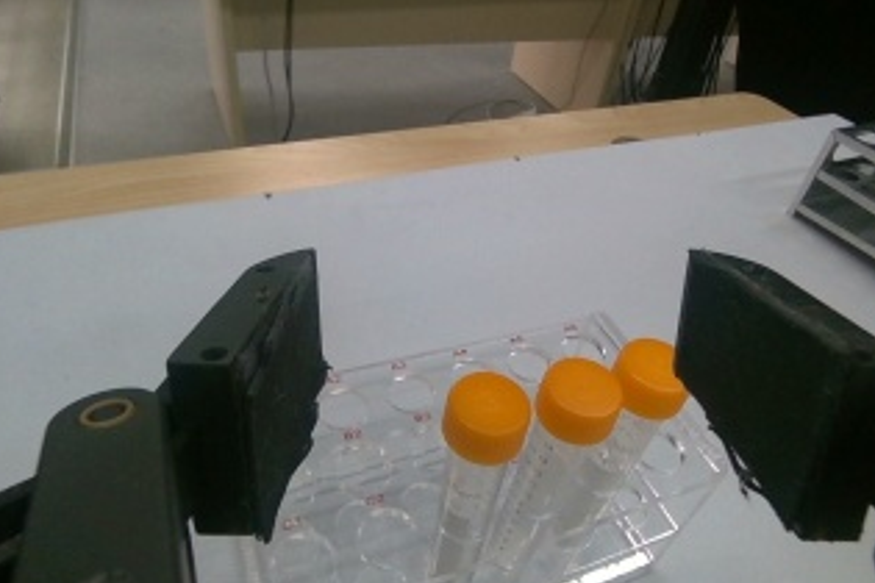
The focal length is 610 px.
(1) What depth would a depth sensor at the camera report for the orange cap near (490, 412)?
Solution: 0.14 m
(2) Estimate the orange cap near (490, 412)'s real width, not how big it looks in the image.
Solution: 0.02 m
